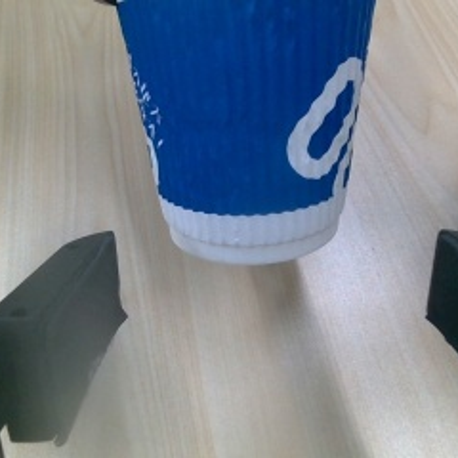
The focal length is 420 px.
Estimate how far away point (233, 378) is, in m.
0.158
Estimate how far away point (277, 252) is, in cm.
10.6
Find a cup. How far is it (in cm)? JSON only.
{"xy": [254, 123], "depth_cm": 9.1}
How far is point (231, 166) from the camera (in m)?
0.096
